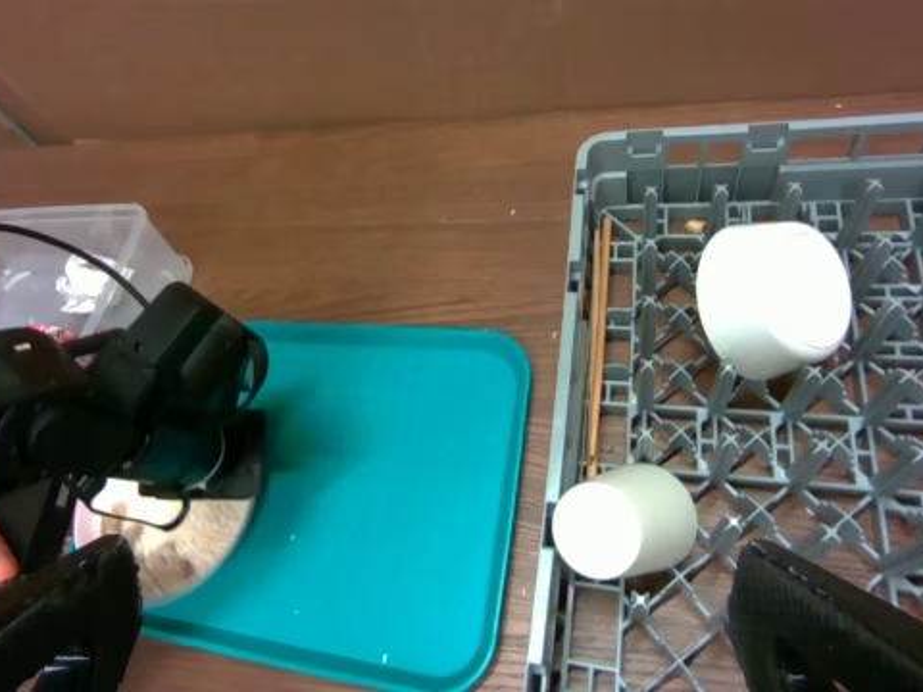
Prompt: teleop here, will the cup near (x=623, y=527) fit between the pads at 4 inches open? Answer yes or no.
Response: yes

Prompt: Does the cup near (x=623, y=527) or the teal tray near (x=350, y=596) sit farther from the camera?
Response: The teal tray is the more distant one.

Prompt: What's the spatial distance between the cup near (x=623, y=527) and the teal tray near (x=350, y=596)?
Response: Somewhere around 24.6 centimeters.

